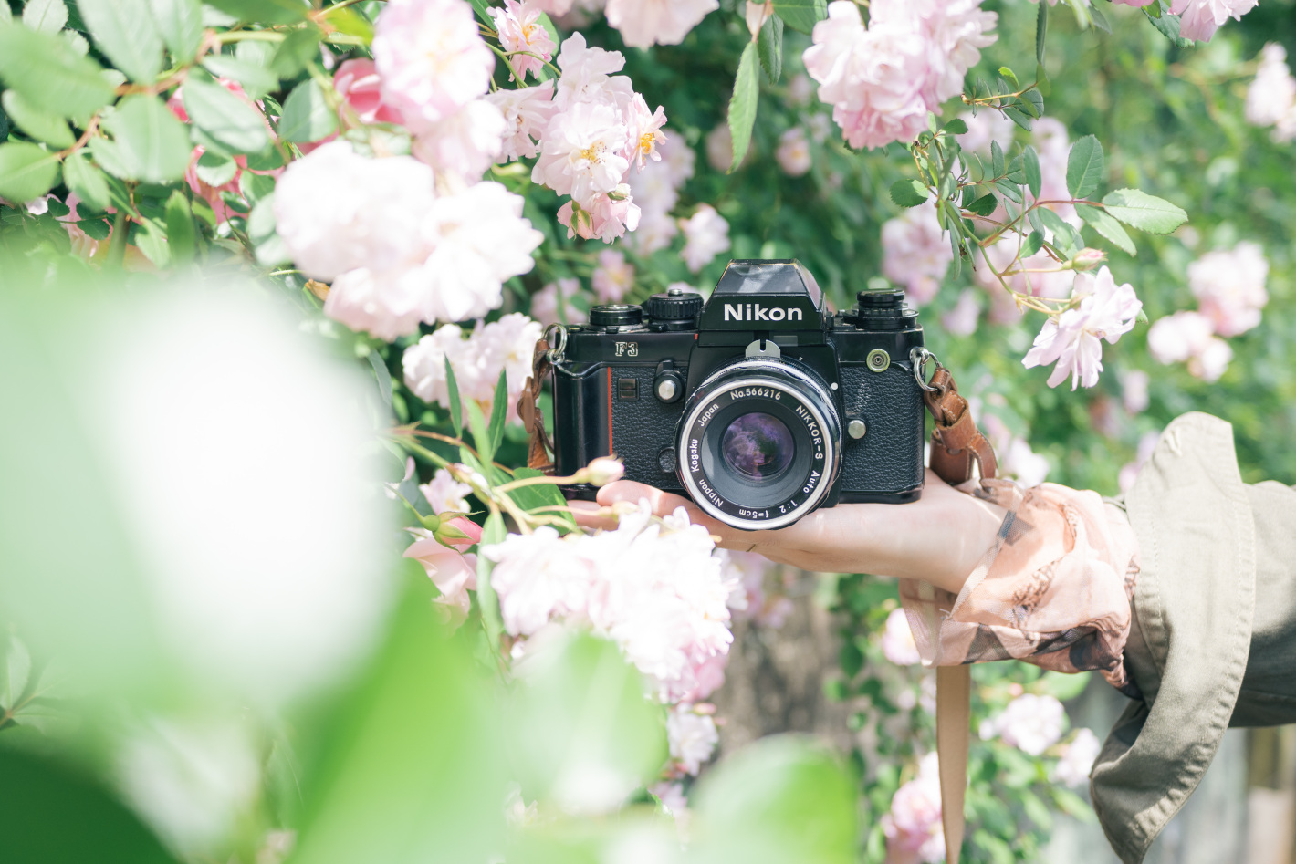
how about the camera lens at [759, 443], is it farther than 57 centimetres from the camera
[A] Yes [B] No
[B]
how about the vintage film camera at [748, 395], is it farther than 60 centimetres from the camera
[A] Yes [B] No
[B]
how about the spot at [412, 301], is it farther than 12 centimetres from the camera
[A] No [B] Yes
[B]
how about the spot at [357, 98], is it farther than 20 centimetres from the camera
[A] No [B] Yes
[B]
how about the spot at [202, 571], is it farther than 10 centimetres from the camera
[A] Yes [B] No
[A]
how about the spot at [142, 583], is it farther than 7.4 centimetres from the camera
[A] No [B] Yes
[B]
